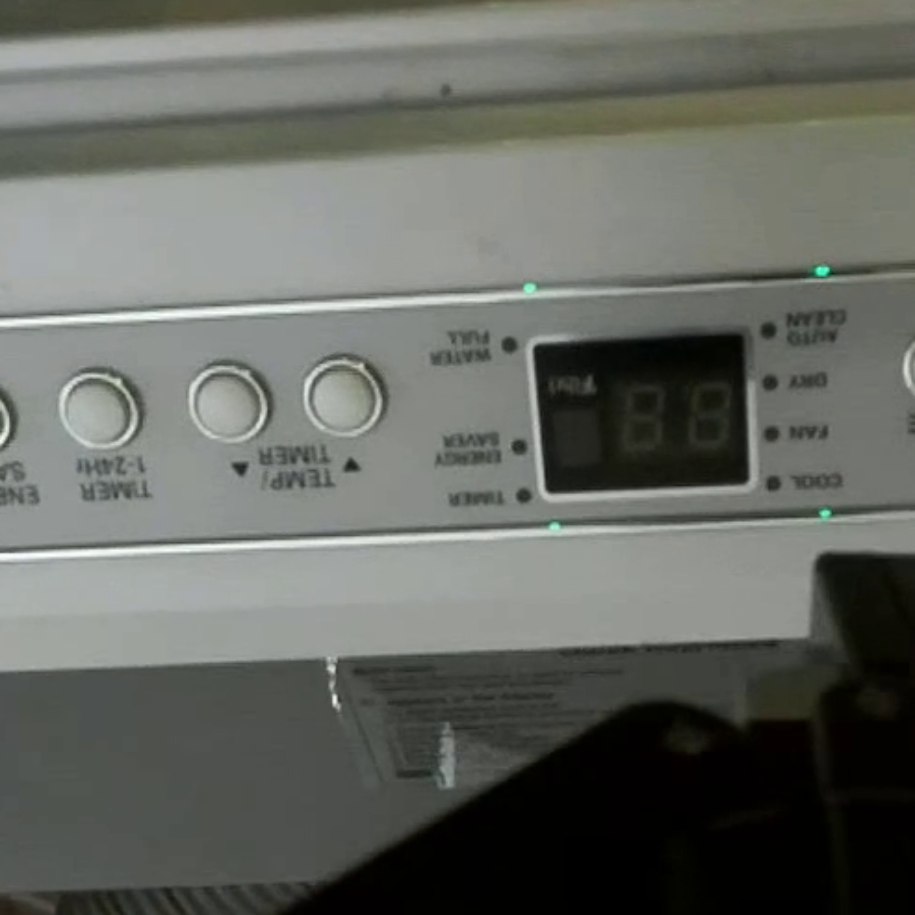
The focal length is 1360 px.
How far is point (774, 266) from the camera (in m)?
0.251
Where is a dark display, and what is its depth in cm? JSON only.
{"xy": [641, 399], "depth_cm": 26.0}
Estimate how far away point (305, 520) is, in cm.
27.1
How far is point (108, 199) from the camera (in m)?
0.253
